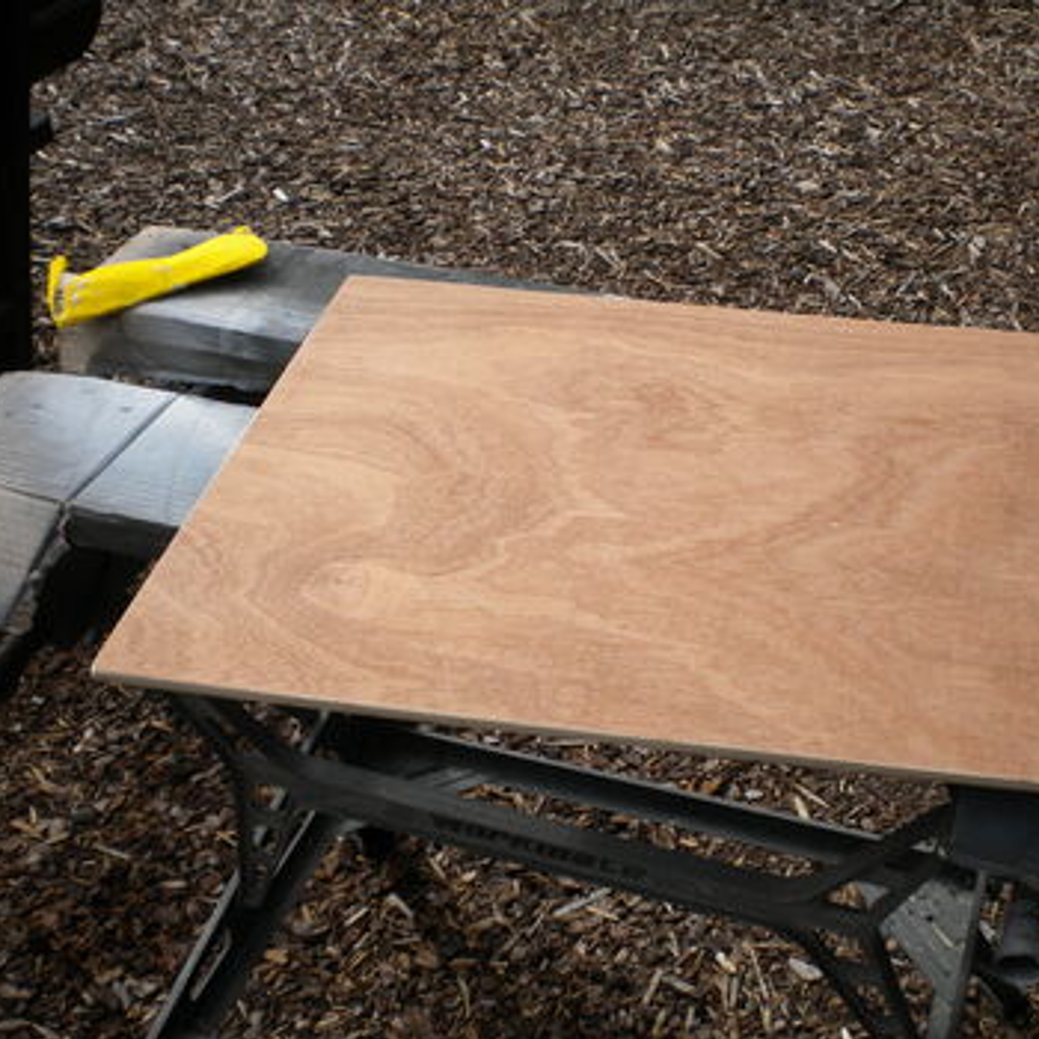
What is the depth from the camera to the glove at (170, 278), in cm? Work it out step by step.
Edge pixels: (45, 296), (266, 241)
Real size across the line of sight ≈ 22.1 cm
Size in the image = sqrt((266 - 45)^2 + (296 - 241)^2) = 228 px
Focal length ≈ 1500 px
Distance = focal length * real size / size in the image = 1500 * 22.1 / 228 = 145.4 cm
